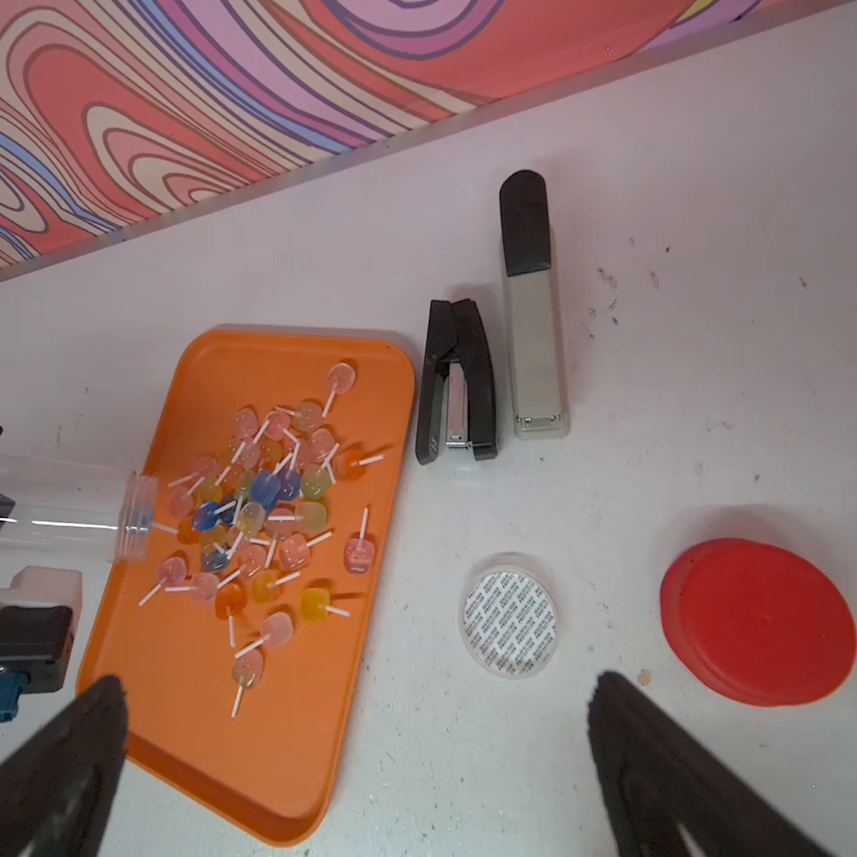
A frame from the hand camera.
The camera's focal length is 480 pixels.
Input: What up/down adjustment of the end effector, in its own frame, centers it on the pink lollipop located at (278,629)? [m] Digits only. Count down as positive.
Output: 0.17
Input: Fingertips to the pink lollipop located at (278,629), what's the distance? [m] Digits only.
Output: 0.25
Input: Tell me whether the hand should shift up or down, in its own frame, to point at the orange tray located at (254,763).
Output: down
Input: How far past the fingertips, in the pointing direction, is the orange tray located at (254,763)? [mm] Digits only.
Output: 125
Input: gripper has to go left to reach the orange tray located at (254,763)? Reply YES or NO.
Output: YES
